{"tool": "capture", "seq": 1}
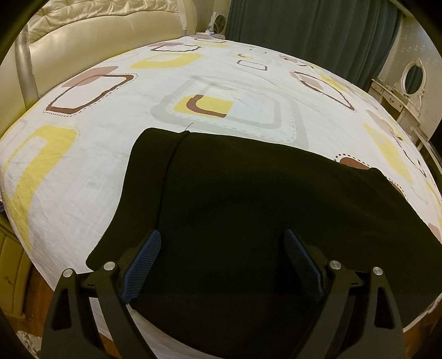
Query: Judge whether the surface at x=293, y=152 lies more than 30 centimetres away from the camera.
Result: No.
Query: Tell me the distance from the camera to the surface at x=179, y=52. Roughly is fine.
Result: Roughly 52 centimetres.
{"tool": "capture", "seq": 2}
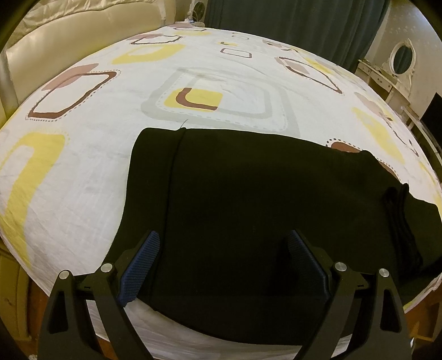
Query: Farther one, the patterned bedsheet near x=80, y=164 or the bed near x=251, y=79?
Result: The bed.
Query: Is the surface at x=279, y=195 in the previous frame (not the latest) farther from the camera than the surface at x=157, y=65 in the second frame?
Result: No.
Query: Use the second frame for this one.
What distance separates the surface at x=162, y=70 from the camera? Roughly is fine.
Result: Roughly 32 centimetres.
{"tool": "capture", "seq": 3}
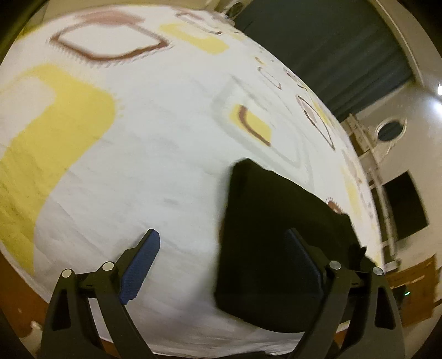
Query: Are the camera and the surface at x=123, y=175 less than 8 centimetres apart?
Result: No.
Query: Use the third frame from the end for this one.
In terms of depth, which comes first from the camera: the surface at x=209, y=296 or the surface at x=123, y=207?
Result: The surface at x=209, y=296.
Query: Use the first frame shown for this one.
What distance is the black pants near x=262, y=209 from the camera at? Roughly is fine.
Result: Roughly 13 centimetres.
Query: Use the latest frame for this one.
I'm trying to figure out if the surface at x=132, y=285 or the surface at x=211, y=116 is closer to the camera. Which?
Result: The surface at x=132, y=285.
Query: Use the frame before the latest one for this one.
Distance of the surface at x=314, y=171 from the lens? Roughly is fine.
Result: Roughly 15 centimetres.
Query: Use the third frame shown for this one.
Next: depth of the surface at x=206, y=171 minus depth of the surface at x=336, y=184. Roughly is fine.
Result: Roughly -24 centimetres.
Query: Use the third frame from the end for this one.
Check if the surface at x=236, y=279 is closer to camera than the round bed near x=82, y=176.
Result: Yes.
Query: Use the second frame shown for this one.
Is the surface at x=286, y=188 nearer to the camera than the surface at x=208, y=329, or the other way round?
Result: The surface at x=208, y=329.
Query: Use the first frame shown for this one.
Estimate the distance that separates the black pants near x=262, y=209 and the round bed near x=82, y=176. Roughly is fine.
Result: Roughly 19 centimetres.
